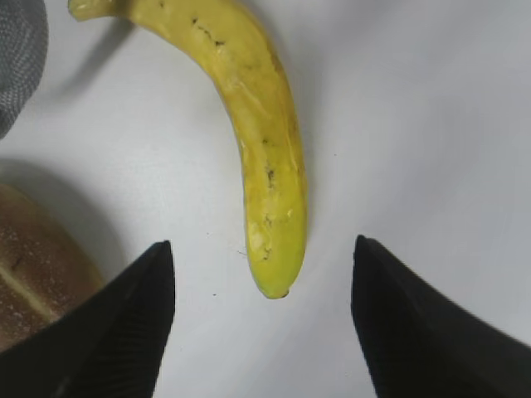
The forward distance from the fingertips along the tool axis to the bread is 5.8 centimetres.
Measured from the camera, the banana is 18.4 centimetres away.
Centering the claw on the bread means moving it 9.9 centimetres left and 4.5 centimetres down.
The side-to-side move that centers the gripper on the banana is 1.7 centimetres left.
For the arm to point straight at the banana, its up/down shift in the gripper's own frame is 5.8 centimetres up.
